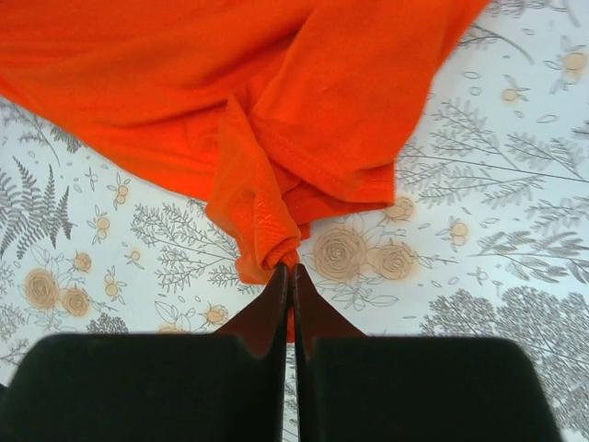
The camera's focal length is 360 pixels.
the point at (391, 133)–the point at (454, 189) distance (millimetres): 60
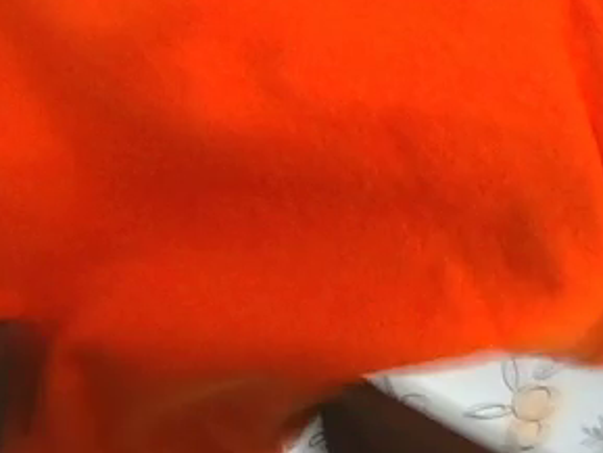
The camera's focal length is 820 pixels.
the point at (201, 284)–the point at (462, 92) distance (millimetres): 43
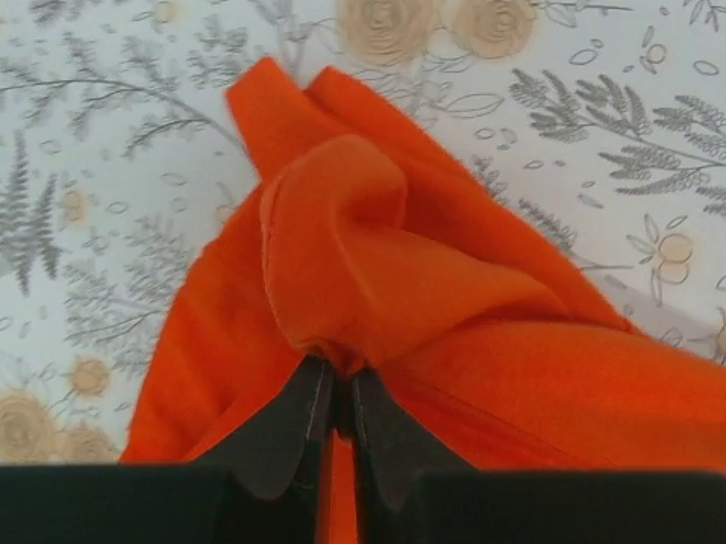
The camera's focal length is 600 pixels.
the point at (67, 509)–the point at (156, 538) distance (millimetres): 5
